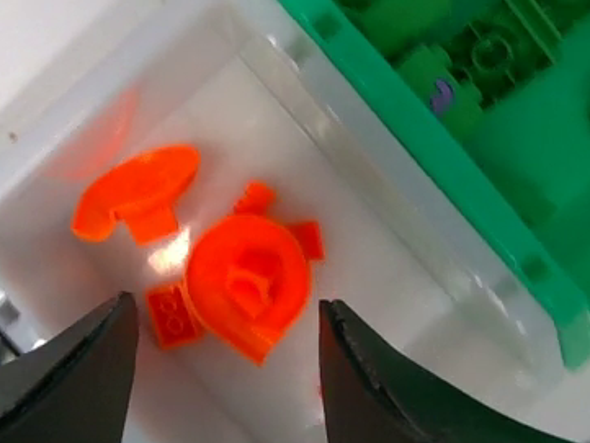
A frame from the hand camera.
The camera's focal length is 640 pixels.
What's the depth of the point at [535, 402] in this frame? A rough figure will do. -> From the lens, the point at [535, 402] is about 0.27 metres away.
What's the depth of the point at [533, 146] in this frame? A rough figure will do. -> From the lens, the point at [533, 146] is about 0.26 metres away.
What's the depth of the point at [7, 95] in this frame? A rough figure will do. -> From the lens, the point at [7, 95] is about 0.25 metres away.
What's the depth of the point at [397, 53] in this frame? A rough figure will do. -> From the lens, the point at [397, 53] is about 0.23 metres away.
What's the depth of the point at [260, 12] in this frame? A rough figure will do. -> From the lens, the point at [260, 12] is about 0.18 metres away.
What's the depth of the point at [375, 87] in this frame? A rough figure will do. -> From the lens, the point at [375, 87] is about 0.18 metres away.
